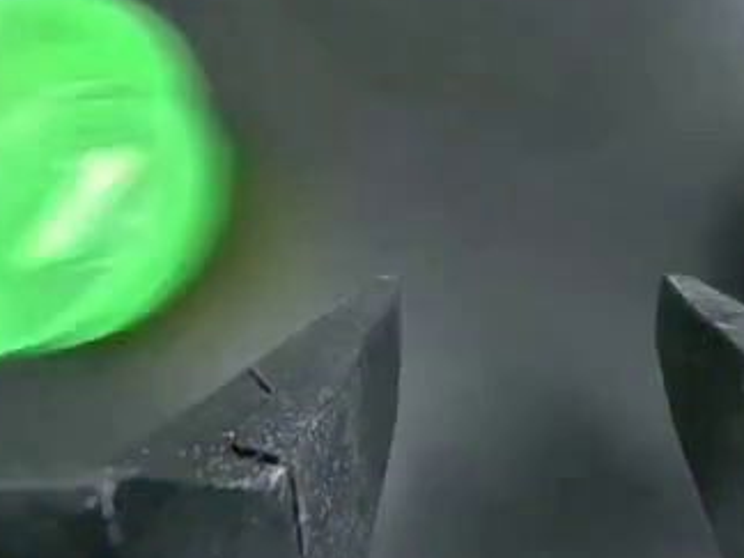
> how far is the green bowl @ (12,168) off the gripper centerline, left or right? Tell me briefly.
17.1 centimeters to the left, more or less.
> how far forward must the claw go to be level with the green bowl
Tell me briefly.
14.7 centimeters.
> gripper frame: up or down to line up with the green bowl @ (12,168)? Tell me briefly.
Move down.
